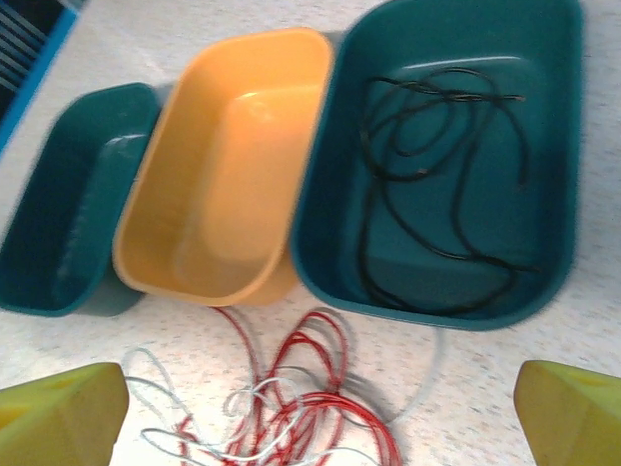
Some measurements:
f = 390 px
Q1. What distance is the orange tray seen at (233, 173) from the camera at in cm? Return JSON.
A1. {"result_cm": 39.0}

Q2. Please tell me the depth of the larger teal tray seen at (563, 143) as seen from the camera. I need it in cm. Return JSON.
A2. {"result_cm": 22.8}

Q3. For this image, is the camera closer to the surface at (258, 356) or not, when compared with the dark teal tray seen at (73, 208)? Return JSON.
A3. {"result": true}

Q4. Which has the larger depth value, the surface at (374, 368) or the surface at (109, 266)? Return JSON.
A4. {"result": "surface at (109, 266)"}

